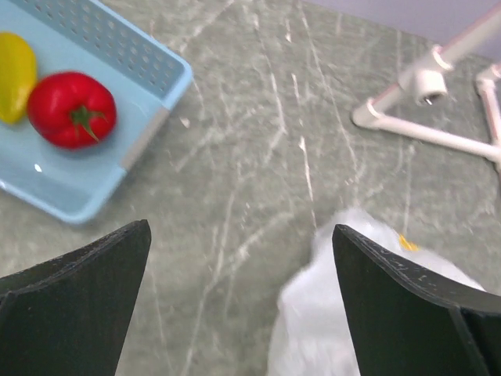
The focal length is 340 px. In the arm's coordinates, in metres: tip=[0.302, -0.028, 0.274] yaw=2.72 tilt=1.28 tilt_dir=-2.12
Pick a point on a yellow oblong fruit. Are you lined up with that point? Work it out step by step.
Yellow oblong fruit: at (0, 71)
Where the gripper would land, going straight down: (155, 282)
Gap right in the image ≈ -0.179 m
Gap up in the image ≈ 0.185 m
Image right, in the arm's axes = (cos(yaw), sin(yaw)) = (cos(2.72), sin(2.72)) = (-0.912, 0.409)
Image up, in the arm's axes = (-sin(yaw), cos(yaw)) = (-0.409, -0.912)
Move = gap right * image right + gap up * image up = -0.179 * (-0.912, 0.409) + 0.185 * (-0.409, -0.912) = (0.088, -0.242) m
Target = tip + move = (0.302, -0.028) + (0.088, -0.242) = (0.390, -0.270) m
Length of the move = sqrt(0.088^2 + (-0.242)^2) = 0.258 m
Lined up (within 0.02 m)? 0.258 >= 0.02, so no
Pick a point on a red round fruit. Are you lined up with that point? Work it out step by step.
Red round fruit: at (71, 109)
Where the gripper would land, going straight down: (155, 282)
Gap right in the image ≈ -0.110 m
Gap up in the image ≈ 0.155 m
Image right, in the arm's axes = (cos(yaw), sin(yaw)) = (cos(2.72), sin(2.72)) = (-0.912, 0.409)
Image up, in the arm's axes = (-sin(yaw), cos(yaw)) = (-0.409, -0.912)
Move = gap right * image right + gap up * image up = -0.110 * (-0.912, 0.409) + 0.155 * (-0.409, -0.912) = (0.037, -0.186) m
Target = tip + move = (0.302, -0.028) + (0.037, -0.186) = (0.339, -0.214) m
Length of the move = sqrt(0.037^2 + (-0.186)^2) = 0.190 m
Lined up (within 0.02 m)? 0.190 >= 0.02, so no
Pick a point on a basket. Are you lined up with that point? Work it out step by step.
Basket: at (150, 66)
Where the gripper would land, going straight down: (155, 282)
Gap right in the image ≈ -0.042 m
Gap up in the image ≈ 0.235 m
Image right, in the arm's axes = (cos(yaw), sin(yaw)) = (cos(2.72), sin(2.72)) = (-0.912, 0.409)
Image up, in the arm's axes = (-sin(yaw), cos(yaw)) = (-0.409, -0.912)
Move = gap right * image right + gap up * image up = -0.042 * (-0.912, 0.409) + 0.235 * (-0.409, -0.912) = (-0.058, -0.231) m
Target = tip + move = (0.302, -0.028) + (-0.058, -0.231) = (0.244, -0.259) m
Length of the move = sqrt((-0.058)^2 + (-0.231)^2) = 0.238 m
Lined up (within 0.02 m)? 0.238 >= 0.02, so no
